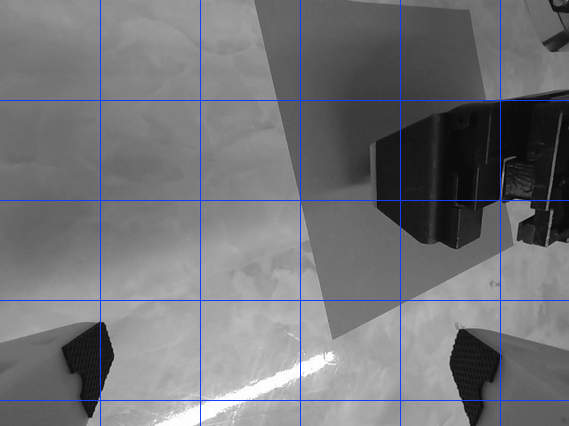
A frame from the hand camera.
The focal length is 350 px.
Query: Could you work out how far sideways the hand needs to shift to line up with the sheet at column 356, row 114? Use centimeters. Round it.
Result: 5cm right.
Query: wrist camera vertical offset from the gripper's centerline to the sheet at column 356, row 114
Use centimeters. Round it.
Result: I'd say 3cm up.
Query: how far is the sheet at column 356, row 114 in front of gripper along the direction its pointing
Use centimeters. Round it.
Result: Approx. 15cm.
